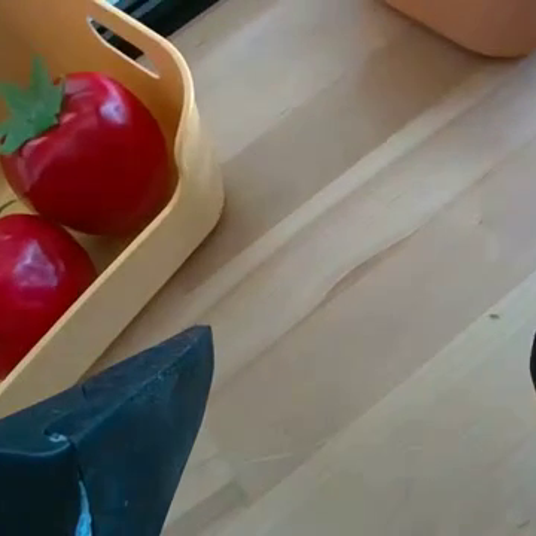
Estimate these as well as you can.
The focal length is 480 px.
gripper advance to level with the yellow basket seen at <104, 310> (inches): 3.1
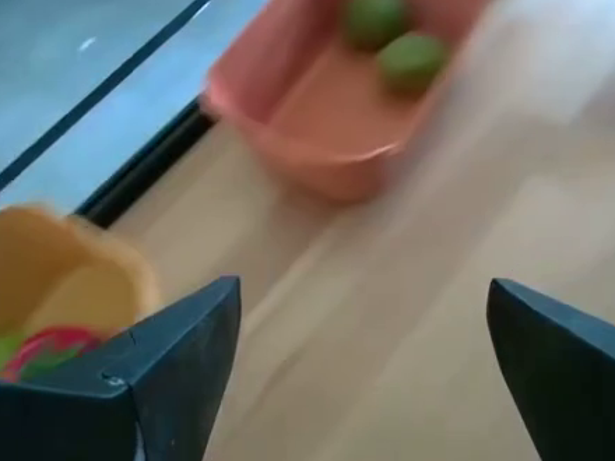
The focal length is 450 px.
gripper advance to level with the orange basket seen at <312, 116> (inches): 11.4
